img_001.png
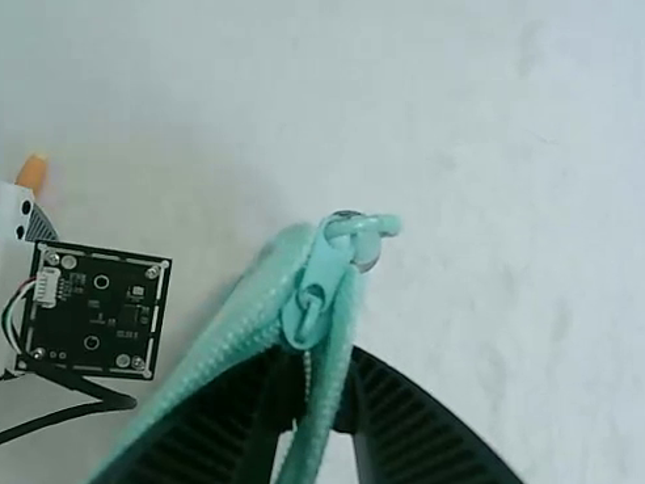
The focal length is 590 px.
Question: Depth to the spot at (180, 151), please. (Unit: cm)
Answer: 30.4 cm

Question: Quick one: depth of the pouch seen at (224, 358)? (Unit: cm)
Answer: 12.8 cm

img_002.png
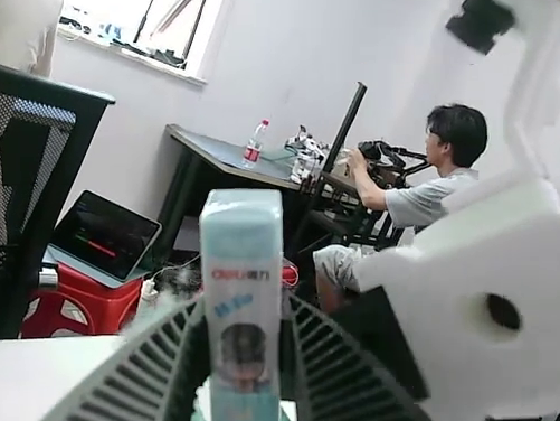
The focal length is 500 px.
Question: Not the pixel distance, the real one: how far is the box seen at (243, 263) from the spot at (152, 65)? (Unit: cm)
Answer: 209.3 cm

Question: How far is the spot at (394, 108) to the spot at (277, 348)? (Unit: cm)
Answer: 280.4 cm

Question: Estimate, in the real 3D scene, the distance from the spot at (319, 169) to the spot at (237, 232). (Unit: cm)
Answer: 208.8 cm

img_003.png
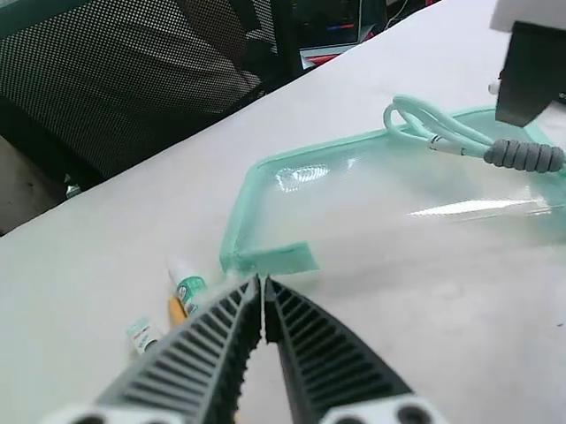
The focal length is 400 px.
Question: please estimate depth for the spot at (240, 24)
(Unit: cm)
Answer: 63.0 cm

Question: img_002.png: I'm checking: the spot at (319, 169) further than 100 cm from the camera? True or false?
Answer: true

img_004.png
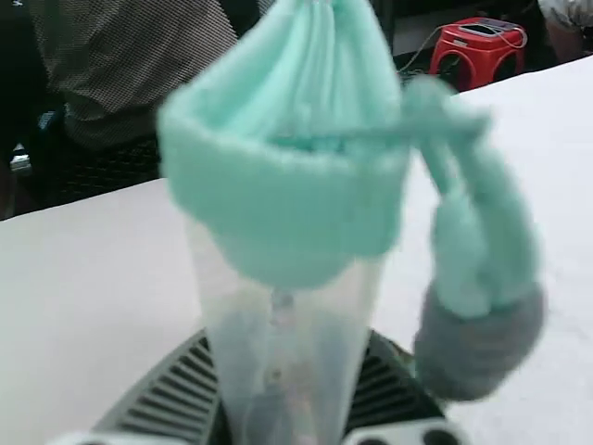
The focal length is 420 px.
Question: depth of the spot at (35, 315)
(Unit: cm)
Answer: 28.5 cm

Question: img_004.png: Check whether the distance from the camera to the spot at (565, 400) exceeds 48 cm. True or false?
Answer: false

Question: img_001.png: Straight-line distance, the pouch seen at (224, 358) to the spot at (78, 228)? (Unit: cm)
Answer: 20.1 cm

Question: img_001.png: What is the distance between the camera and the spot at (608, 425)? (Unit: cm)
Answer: 29.0 cm

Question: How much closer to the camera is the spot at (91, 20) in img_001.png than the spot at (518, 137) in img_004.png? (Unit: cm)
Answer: 12.8 cm

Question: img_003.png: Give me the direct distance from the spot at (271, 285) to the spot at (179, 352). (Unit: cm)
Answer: 4.0 cm

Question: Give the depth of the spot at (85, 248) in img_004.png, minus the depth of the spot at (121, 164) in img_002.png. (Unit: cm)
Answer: -177.2 cm

